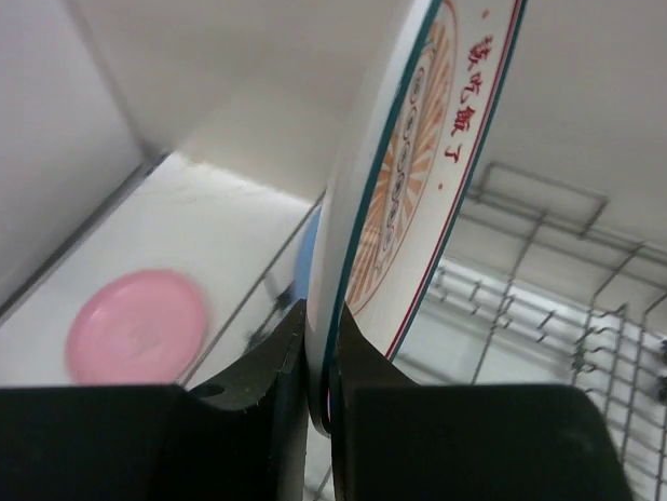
[request] Of the patterned white plate at x=421, y=152 and the spot at x=60, y=5, which lies nearer to the camera?
[reply] the patterned white plate at x=421, y=152
[request] need distance the patterned white plate at x=421, y=152 to the spot at x=97, y=123
[reply] 31.3 inches
[request] Assess if the spot at x=368, y=117 is at a larger distance from the camera than the spot at x=550, y=9.
[reply] no
